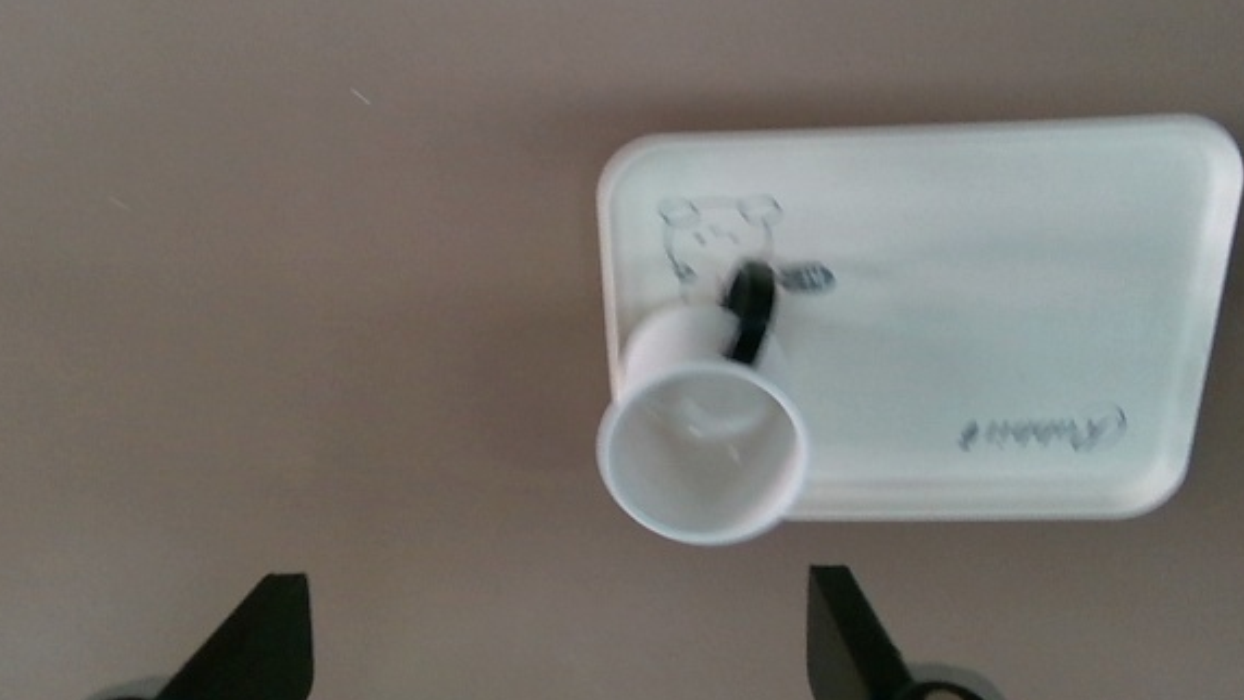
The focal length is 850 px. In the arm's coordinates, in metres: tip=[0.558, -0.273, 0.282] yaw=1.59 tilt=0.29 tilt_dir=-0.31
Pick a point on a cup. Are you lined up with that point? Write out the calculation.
Cup: at (703, 444)
Going straight down, the gripper lands at: (648, 196)
Offset right in the picture ~ 0.029 m
Offset up in the picture ~ -0.139 m
Picture right, in the arm's axes = (cos(yaw), sin(yaw)) = (cos(1.59), sin(1.59)) = (-0.019, 1.000)
Picture up, in the arm's axes = (-sin(yaw), cos(yaw)) = (-1.000, -0.019)
Move = offset right * picture right + offset up * picture up = 0.029 * (-0.019, 1.000) + (-0.139) * (-1.000, -0.019) = (0.138, 0.032) m
New position = tip + move = (0.558, -0.273) + (0.138, 0.032) = (0.696, -0.241) m
Length of the move = sqrt(0.138**2 + 0.032**2) = 0.142 m
Lined up (within 0.02 m)? 0.142 >= 0.02, so no
